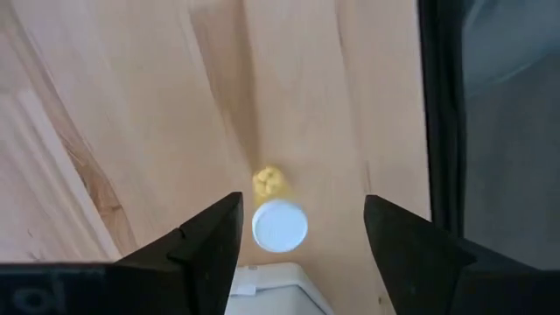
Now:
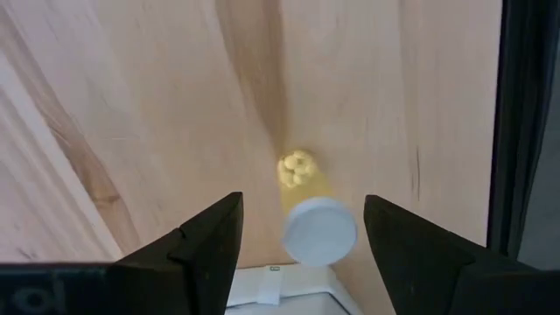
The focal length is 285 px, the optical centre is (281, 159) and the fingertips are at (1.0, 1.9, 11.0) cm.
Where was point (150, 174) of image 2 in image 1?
[148, 187]
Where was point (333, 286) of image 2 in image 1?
[302, 279]
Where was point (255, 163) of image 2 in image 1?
[234, 176]
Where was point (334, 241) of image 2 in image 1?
[290, 233]
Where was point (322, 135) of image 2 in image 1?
[289, 153]
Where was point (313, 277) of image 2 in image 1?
[284, 272]
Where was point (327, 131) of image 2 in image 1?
[292, 150]
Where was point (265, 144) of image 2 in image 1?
[242, 161]
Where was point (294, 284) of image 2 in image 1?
[268, 278]
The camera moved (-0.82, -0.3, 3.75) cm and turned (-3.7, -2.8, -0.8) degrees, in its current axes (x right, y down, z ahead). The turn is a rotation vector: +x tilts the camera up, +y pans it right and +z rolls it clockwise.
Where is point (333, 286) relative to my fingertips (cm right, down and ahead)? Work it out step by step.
Match in image 1: (302, 279)
Lens distortion: small
With the camera's turn undone = (302, 279) rotated by (3.7, 2.8, 0.8) degrees = (314, 259)
Disparity in y = 259 - 286 = -27 px
Pixels from centre = 259 - 159 = 100 px
Depth = (focal length × move down - pixels from centre × move ahead) / disparity = (285 × (-0.3) - 100 × 3.75) / (-27) = (-85.5 - 375) / (-27) = -460.5 / (-27) = 17.1 cm
Right of the camera = (x - centre x) × depth / focal length = (333 - 281) × 17.1 / 285 = 3.1 cm
Down from the camera = (y - centre y) × depth / focal length = (286 - 159) × 17.1 / 285 = 7.6 cm
Offset = (right, down, depth) - fingertips = (3.1, 7.6, 17.1) - (1.0, 1.9, 11.0) = (2.1, 5.7, 6.1) cm
Would closing now pinch that exact spot? no
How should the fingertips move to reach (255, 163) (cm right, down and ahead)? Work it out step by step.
Match in image 1: (234, 176)
Lens distortion: small
With the camera's turn undone = (234, 176) rotated by (3.7, 2.8, 0.8) degrees = (248, 157)
Disparity in x = 248 - 255 = -7 px, too small to triangulate
Depth by eye ≈ 15.9 cm
Right of the camera = (x - centre x) × depth / focal length = (255 - 281) × 15.9 / 285 = -1.5 cm
Down from the camera = (y - centre y) × depth / focal length = (163 - 159) × 15.9 / 285 = 0.2 cm
Offset = (right, down, depth) - fingertips = (-1.5, 0.2, 15.9) - (1.0, 1.9, 11.0) = (-2.5, -1.7, 4.9) cm
Would closing now pinch that exact spot? no
